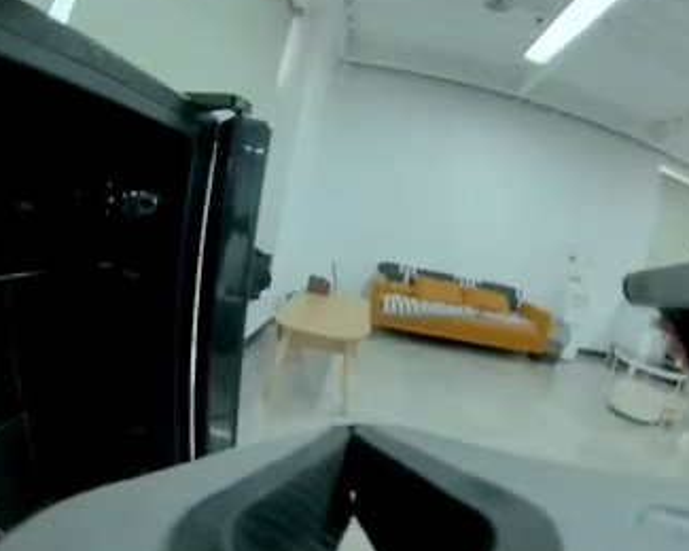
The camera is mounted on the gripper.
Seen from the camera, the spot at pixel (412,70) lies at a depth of 2.94 meters.
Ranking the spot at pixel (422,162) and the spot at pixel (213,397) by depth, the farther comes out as the spot at pixel (422,162).
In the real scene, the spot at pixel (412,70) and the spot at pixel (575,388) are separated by 3.38 meters, point to point.
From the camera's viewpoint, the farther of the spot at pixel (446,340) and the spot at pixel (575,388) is the spot at pixel (446,340).
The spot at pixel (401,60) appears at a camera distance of 2.90 meters.
